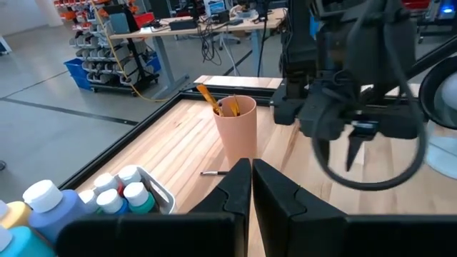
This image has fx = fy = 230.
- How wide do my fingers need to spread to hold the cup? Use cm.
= 6.6
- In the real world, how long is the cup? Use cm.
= 12.1
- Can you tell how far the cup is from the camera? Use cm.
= 38.6
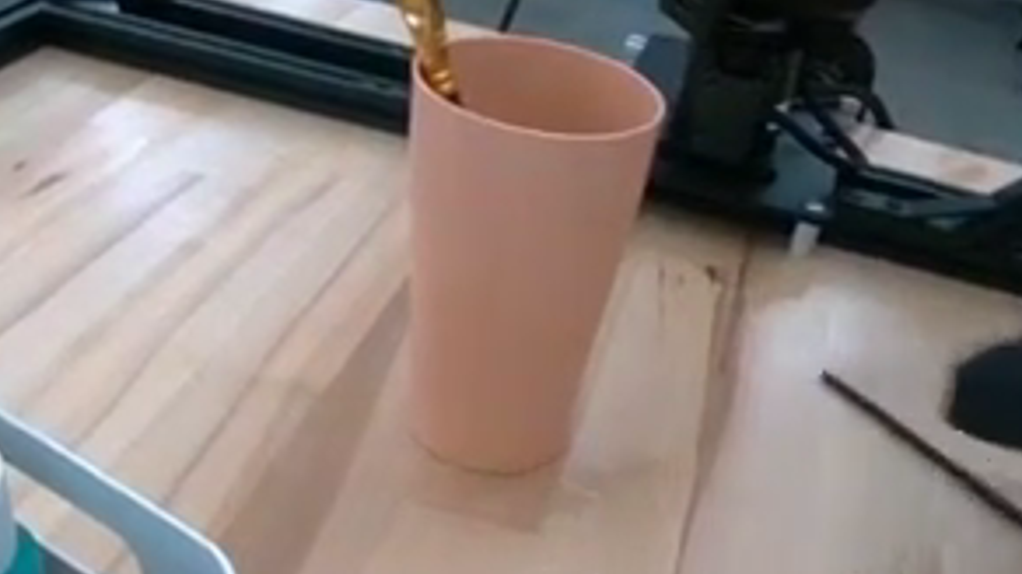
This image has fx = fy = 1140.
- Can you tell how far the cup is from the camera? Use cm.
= 31.5
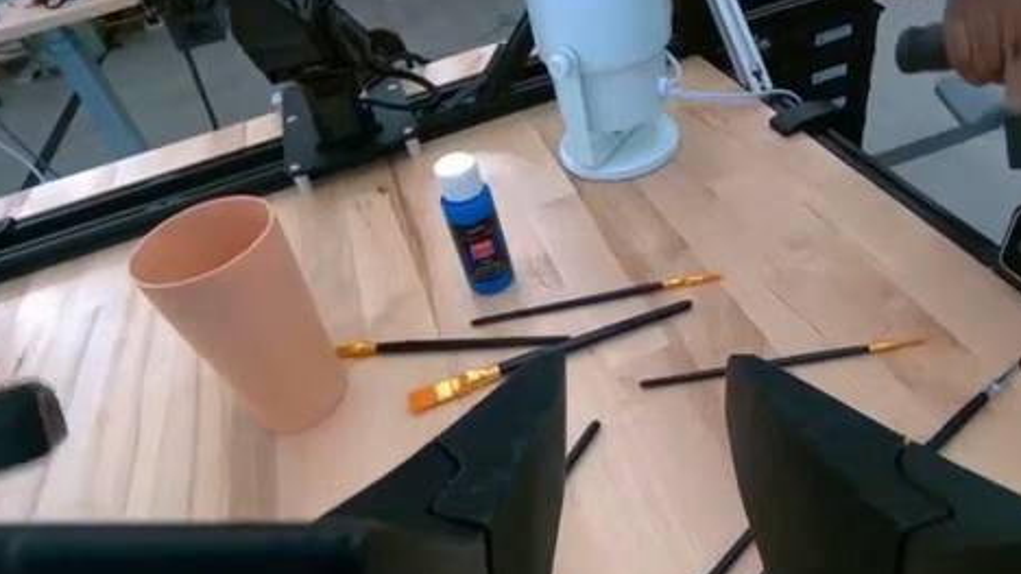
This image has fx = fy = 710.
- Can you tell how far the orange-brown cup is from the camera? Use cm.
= 34.8
